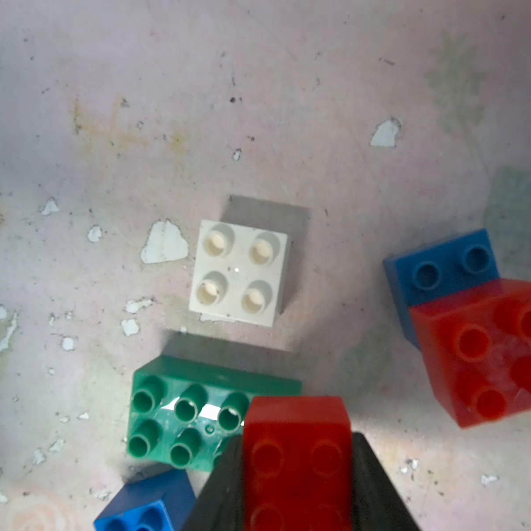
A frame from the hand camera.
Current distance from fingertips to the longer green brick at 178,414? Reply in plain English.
The distance separating the longer green brick at 178,414 from the fingertips is 1.7 inches.

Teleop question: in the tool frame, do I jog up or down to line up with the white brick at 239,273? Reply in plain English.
For pointing at the white brick at 239,273, the required vertical shift in the gripper frame is up.

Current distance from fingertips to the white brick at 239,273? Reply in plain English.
The distance separating the white brick at 239,273 from the fingertips is 2.2 inches.

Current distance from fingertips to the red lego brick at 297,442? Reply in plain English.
The distance separating the red lego brick at 297,442 from the fingertips is 0.5 inches.

